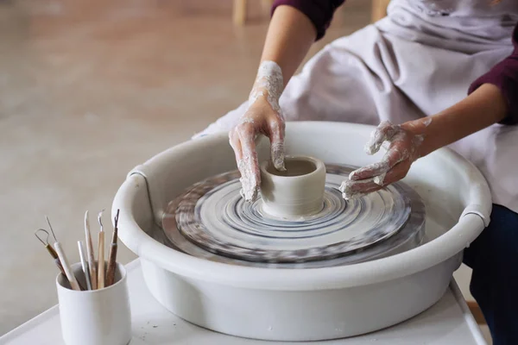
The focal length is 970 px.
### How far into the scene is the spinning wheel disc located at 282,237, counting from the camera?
I'd say 129.3 centimetres.

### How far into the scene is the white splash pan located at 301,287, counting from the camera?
I'd say 113.0 centimetres.

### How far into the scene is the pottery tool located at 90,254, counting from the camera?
I'd say 119.8 centimetres.

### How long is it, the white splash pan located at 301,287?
Somewhere around 44.1 centimetres.

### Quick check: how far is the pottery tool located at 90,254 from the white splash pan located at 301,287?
~26.9 centimetres

